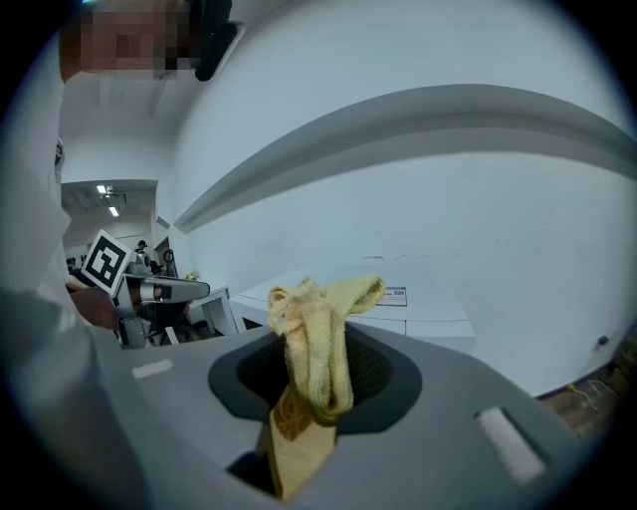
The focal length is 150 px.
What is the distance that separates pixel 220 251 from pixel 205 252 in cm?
37.7

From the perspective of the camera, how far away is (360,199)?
0.55 m

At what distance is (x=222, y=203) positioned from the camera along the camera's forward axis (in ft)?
3.38

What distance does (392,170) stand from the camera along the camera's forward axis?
0.47 meters

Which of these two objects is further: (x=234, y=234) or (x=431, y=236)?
(x=234, y=234)

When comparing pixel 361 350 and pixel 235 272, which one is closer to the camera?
pixel 361 350

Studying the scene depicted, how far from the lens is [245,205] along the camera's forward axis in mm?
886

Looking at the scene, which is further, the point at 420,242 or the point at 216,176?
the point at 216,176

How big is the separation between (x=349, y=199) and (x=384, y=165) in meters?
0.18

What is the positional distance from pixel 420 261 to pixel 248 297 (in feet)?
1.79

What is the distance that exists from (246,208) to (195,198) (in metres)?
0.53

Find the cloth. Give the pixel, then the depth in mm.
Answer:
(318, 338), 77 mm

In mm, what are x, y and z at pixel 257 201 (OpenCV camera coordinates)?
(-364, -289, 824)

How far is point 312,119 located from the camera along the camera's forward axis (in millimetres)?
421

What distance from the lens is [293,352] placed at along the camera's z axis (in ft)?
0.26

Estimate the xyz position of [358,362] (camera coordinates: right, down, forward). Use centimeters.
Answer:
(2.4, 6.6, 7.6)

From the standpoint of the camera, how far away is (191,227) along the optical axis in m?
1.48

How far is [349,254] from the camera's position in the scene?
60.1cm

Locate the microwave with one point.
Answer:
[409,298]
